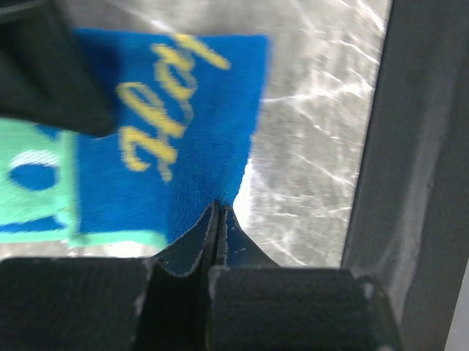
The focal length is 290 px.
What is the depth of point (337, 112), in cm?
20.6
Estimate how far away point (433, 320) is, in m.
0.258
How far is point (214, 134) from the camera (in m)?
0.181
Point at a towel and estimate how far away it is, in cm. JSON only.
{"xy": [139, 184], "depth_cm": 18.1}
